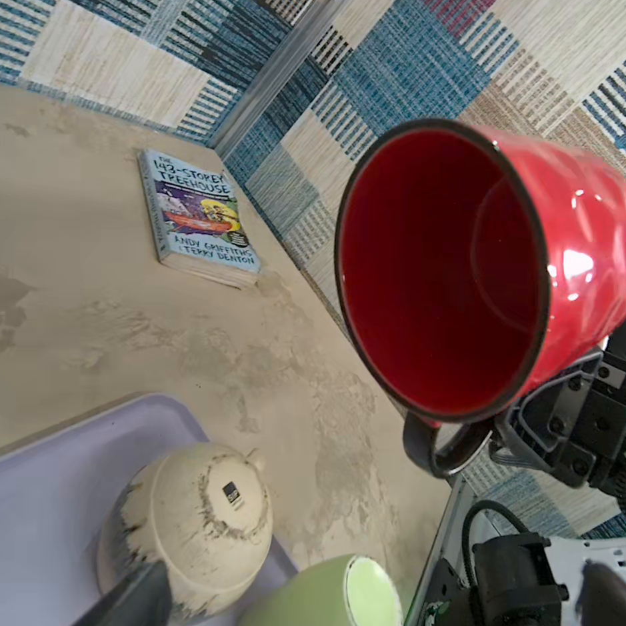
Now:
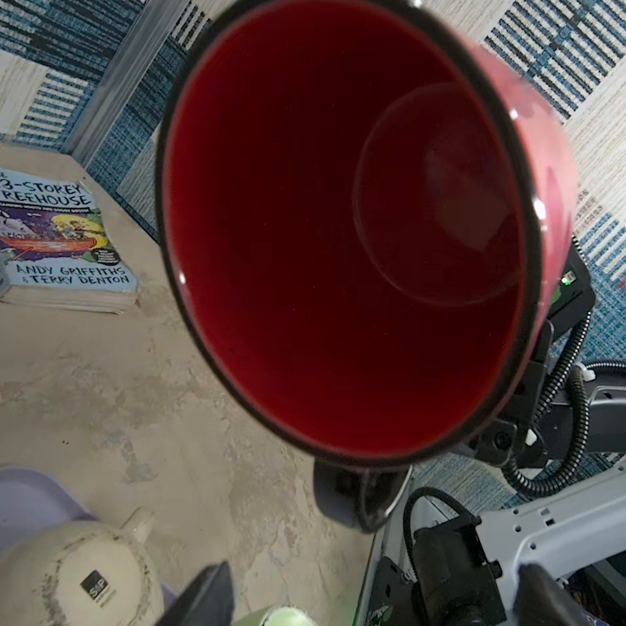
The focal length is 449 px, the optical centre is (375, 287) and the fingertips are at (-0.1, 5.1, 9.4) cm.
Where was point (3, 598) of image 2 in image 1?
[171, 482]
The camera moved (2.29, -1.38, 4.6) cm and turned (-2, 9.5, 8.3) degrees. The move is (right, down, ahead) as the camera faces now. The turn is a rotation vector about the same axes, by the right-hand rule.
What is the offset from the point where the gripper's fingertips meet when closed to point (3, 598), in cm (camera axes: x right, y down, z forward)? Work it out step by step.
Match in image 1: (171, 482)
Lens distortion: small
With the camera's turn undone = (171, 482) rotated by (2, -9.5, -8.3) degrees = (111, 515)
Shift in x = 111 - 3 = 108 px
Pixels from centre = 111 - 375 = -264 px
Depth = (focal length * move right - pixels from centre * move ahead) / shift = (449 * 2.29 - (-264) * 4.6) / 108 = (1028.21 - (-1214.4)) / 108 = 2242.61 / 108 = 20.8 cm
Right of the camera ≈ -17.3 cm
Down from the camera ≈ 13.6 cm
From the fingertips = (right, down, depth) - fingertips = (-17.3, 13.6, 20.8) - (-0.1, 5.1, 9.4) = (-17.2, 8.5, 11.4) cm
Between the fingers? no
